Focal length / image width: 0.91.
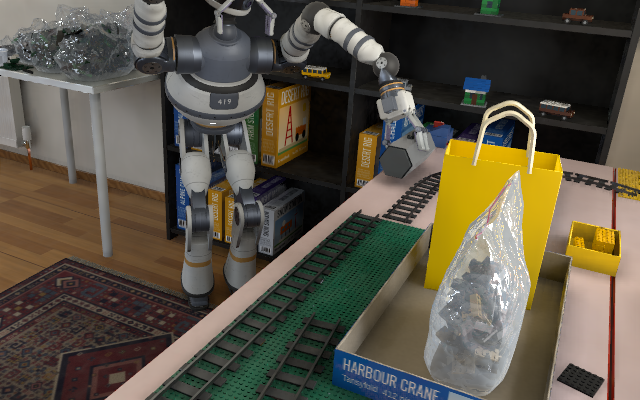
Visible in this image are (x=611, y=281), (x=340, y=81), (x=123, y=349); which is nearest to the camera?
(x=611, y=281)

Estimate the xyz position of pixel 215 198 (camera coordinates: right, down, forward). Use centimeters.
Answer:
(-44.5, -0.6, 249.5)

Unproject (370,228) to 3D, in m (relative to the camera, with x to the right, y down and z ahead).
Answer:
(0.102, 0.058, 1.187)

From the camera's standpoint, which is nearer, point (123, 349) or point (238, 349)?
point (238, 349)

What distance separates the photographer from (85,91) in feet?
7.092

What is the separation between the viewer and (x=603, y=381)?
788 millimetres

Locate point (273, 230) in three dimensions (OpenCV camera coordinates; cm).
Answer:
(-19.2, 12.6, 241.7)

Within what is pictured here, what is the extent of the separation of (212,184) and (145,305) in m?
0.623

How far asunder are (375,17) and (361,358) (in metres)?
1.600

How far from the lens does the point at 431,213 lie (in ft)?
4.222

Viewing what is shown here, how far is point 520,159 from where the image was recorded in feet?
3.088

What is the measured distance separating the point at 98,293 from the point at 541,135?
174.6 centimetres

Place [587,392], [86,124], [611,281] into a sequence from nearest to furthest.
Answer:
[587,392] < [611,281] < [86,124]

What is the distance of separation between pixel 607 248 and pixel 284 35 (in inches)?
44.86

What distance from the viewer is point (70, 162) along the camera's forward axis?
3.156 m

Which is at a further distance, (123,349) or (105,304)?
(105,304)

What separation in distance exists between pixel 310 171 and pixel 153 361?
5.194 ft

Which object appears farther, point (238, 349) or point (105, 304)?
point (105, 304)

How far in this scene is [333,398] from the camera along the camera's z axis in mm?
723

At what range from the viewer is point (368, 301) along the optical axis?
0.933m

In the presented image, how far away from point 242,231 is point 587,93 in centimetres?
128.3

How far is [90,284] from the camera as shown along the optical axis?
226.8 cm

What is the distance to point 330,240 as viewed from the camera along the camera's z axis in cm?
111.6
